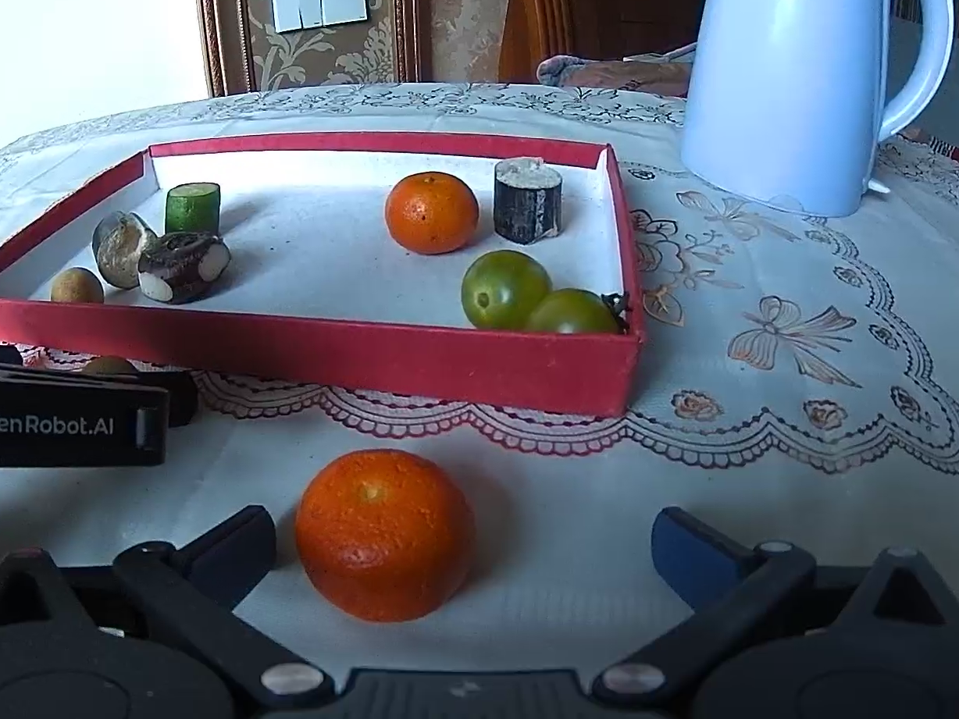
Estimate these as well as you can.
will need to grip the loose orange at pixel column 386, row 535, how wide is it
4.2 cm
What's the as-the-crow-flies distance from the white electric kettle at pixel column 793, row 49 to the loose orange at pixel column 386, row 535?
37.3 cm
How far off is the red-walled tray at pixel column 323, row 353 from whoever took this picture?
18.8 cm
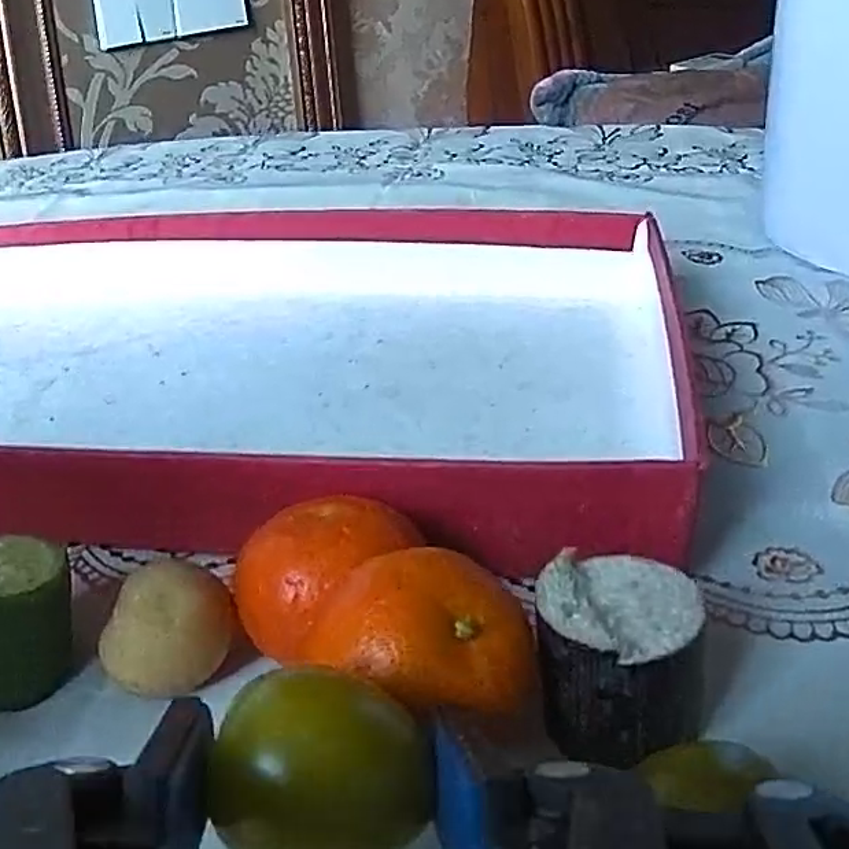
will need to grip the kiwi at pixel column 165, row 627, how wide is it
2.7 cm
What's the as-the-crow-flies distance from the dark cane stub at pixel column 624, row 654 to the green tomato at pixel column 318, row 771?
7.7 cm
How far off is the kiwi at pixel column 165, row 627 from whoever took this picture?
21.2 cm
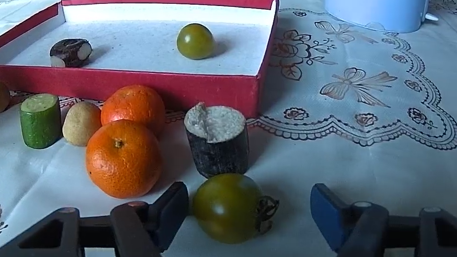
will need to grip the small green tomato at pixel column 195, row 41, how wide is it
3.5 cm
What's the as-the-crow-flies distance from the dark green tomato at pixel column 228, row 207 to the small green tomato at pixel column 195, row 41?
18.3 cm
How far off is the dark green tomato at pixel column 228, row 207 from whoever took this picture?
13.2 cm
